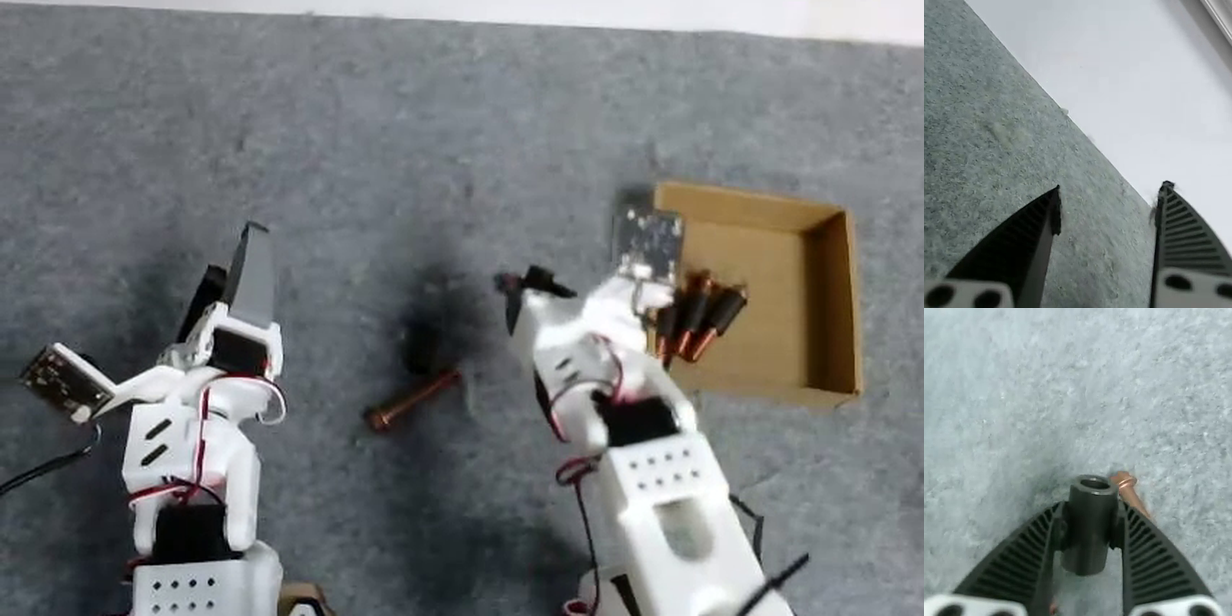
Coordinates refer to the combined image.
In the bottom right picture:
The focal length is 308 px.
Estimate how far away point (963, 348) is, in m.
0.341
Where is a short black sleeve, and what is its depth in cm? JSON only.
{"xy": [1087, 544], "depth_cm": 11.1}
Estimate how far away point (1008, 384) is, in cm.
29.4
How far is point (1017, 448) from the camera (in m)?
0.257
